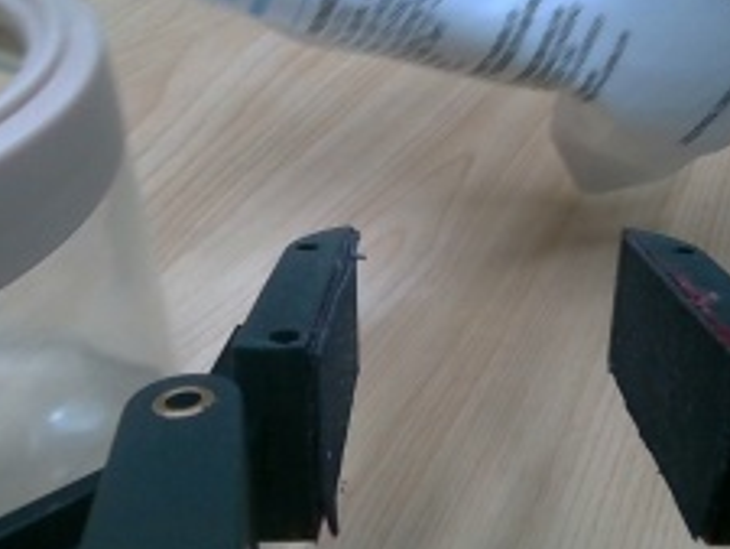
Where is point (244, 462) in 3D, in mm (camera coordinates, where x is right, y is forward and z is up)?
(-10, 64, -17)

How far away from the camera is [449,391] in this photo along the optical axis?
170 millimetres

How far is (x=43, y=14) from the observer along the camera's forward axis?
103 mm

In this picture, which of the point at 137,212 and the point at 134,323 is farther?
the point at 137,212

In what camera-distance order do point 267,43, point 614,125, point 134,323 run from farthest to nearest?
1. point 267,43
2. point 134,323
3. point 614,125

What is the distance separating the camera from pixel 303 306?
0.082 m

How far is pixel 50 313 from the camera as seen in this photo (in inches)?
7.37

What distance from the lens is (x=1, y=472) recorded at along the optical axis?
0.506 feet

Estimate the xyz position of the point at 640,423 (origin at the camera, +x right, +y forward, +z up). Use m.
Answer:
(0.038, 0.095, -0.020)

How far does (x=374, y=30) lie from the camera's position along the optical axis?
150mm

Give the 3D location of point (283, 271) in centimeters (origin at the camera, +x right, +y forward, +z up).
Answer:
(-1.0, 9.2, 0.0)

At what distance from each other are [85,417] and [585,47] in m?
0.138

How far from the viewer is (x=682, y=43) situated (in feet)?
0.492

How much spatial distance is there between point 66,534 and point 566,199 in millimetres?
191

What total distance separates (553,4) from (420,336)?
0.087m

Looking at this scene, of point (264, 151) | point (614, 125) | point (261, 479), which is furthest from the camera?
point (264, 151)

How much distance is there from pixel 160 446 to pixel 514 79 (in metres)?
0.122

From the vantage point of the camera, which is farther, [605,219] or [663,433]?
[605,219]

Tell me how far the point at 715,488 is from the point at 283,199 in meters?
0.169

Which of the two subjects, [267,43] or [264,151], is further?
[267,43]

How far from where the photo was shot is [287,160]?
0.785 ft

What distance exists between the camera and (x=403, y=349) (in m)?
0.180
